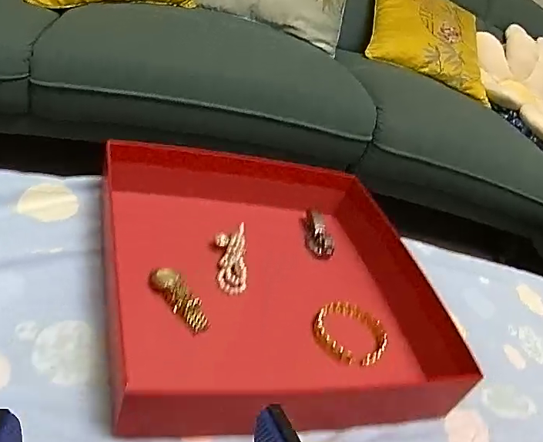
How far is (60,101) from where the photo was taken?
0.821 meters

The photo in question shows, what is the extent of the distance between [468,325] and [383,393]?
208 mm

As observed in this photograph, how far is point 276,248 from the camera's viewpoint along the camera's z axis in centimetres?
41.2

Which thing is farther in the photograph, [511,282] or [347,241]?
[511,282]

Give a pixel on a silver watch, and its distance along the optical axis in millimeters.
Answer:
(317, 234), 433 millimeters

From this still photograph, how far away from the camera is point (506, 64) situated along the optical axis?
4.903 feet

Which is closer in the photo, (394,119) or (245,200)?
(245,200)

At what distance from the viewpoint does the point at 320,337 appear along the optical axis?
33.7 cm

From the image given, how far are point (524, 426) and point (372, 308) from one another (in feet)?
0.576

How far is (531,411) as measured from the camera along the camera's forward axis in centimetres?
36.3

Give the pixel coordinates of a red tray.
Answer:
[293, 410]

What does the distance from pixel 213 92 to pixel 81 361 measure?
2.325 ft

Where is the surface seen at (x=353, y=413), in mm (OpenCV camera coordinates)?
(54, 110, 267)

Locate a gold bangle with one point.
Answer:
[350,333]

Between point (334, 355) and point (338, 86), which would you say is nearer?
point (334, 355)

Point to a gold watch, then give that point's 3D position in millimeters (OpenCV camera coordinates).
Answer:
(179, 300), at (-61, 53, 311)

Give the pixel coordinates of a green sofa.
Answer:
[139, 67]

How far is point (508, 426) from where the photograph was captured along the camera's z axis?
33.8cm

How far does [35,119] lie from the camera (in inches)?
33.63

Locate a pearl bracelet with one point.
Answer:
(232,268)

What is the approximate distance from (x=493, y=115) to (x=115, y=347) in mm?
1349

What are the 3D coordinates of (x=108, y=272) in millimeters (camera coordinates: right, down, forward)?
(-105, 33, 294)

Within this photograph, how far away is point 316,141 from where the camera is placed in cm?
98.6
